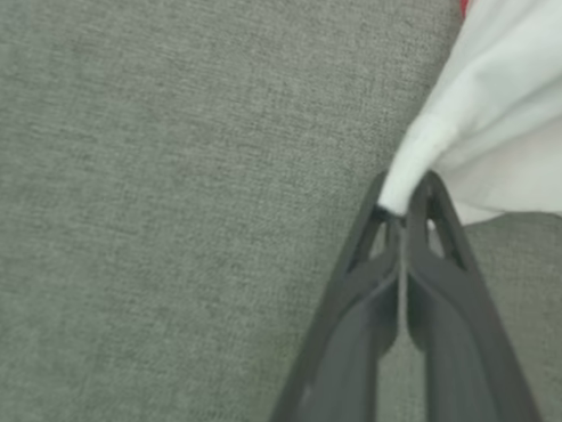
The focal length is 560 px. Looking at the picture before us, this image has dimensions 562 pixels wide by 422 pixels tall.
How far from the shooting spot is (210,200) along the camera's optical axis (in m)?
0.149

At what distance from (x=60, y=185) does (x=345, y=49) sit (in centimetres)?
8.7

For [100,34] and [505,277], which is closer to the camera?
[505,277]

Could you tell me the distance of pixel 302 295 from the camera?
0.142 meters

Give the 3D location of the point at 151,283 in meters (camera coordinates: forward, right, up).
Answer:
(0.141, -0.030, -0.017)

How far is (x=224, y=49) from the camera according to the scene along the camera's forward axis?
0.544 ft

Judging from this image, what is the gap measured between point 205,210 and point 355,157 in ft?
0.140

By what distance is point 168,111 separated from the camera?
0.157 m

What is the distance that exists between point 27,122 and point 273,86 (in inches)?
2.49

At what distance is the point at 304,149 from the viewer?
156 mm

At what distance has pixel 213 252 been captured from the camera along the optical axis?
0.145 meters

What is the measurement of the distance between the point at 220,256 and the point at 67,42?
0.244ft

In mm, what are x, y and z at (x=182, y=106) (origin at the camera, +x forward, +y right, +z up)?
(158, -26, 29)

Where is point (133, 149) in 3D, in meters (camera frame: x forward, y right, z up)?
(0.153, -0.037, 0.016)

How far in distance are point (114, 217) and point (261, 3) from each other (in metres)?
0.079

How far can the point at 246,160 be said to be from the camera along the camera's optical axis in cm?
15.4

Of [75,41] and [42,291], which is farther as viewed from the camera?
[75,41]

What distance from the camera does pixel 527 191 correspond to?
14.7 cm

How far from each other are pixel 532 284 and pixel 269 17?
11.2 centimetres

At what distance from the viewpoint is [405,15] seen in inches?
6.97
